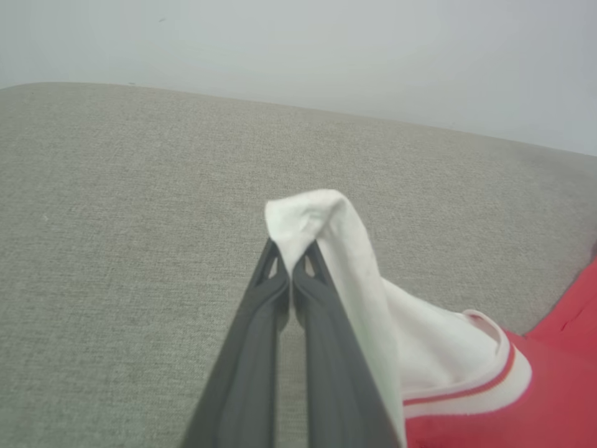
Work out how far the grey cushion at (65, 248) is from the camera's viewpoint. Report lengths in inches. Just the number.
7.9
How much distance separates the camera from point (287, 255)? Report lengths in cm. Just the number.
8.8
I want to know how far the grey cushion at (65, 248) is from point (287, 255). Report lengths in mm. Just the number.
187
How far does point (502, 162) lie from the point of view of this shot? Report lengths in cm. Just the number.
38.0
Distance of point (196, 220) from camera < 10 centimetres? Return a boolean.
false
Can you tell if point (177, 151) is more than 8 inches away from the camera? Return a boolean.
true
